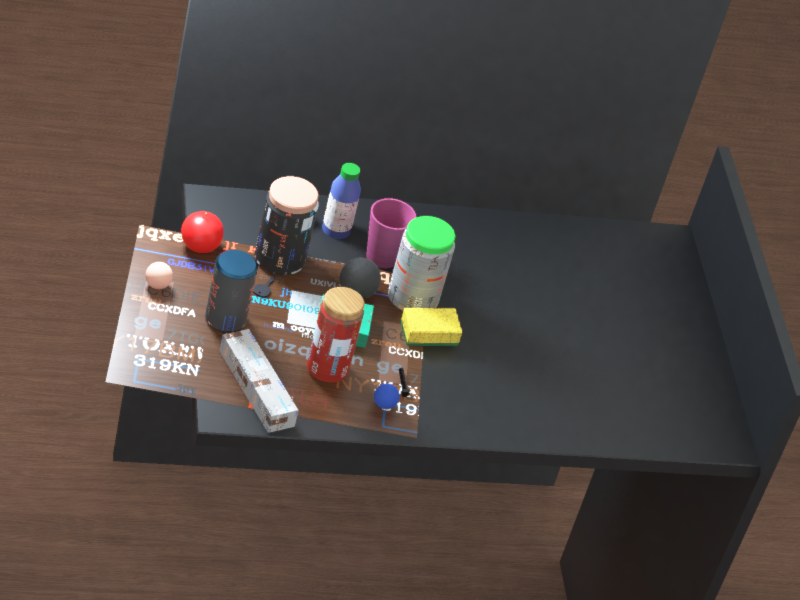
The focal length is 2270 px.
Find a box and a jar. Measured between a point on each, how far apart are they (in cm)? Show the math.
Box: at (258, 380), depth ≈ 343.0 cm
Jar: at (335, 334), depth ≈ 343.2 cm
Difference in the image plane ≈ 13.5 cm
Depth difference = 343.2 - 343.0 = 0.2 cm
Distance = √(difference in the image plane² + depth difference²) = √(13.5² + 0.2²) = 13.5 cm
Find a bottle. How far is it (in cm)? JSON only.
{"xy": [342, 202], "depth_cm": 370.4}
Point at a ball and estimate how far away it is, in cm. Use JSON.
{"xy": [386, 396], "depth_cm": 346.5}
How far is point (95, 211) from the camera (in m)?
5.087
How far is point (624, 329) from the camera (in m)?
3.736
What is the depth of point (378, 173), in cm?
409.9
